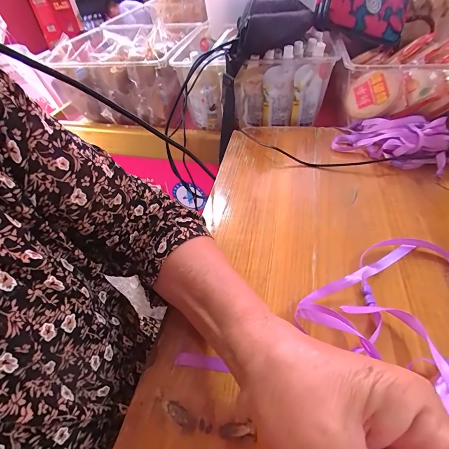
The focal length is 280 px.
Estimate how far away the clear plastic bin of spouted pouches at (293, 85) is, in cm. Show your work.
Endpoints: (235, 80), (329, 80)
True size: about 17.9 cm
Size in the image = 329 - 235 = 94 px
Depth = focal length * true size / size in the image = 280 * 17.9 / 94 = 53.3 cm
